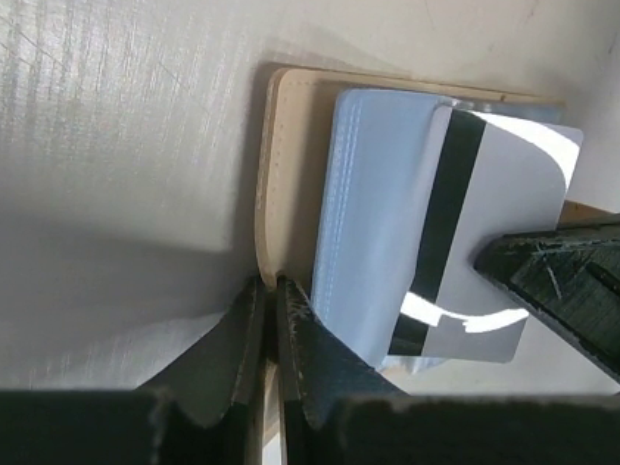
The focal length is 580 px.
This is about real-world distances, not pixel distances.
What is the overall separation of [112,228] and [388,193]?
7.6 centimetres

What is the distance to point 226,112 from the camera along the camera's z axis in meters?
0.12

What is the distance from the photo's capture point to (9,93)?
91 mm

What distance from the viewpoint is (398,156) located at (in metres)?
0.16

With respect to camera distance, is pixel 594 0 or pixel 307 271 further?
pixel 594 0

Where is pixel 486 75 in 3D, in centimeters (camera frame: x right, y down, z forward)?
(5.7, -5.1, 18.9)

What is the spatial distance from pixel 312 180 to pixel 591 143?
18.2 cm

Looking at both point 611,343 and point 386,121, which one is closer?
point 386,121

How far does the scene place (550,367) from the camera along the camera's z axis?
362 millimetres

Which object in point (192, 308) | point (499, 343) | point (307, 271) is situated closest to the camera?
point (192, 308)

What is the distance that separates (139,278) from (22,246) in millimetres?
27

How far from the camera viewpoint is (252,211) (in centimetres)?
13.8

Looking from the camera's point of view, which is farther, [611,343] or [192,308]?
[611,343]

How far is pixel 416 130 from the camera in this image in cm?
15.8

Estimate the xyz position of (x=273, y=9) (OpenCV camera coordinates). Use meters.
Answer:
(-0.008, -0.047, 0.121)

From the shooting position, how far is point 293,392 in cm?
7.8

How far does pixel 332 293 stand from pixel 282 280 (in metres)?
0.02

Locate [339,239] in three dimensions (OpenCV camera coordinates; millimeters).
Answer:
(8, 2, 152)

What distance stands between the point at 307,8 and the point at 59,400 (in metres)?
0.11

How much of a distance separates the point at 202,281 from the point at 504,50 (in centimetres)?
12.7

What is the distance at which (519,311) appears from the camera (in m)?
0.21

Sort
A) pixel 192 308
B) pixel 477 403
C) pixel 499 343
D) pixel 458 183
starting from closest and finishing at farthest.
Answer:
pixel 477 403
pixel 192 308
pixel 458 183
pixel 499 343

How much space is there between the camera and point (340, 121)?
5.41 inches
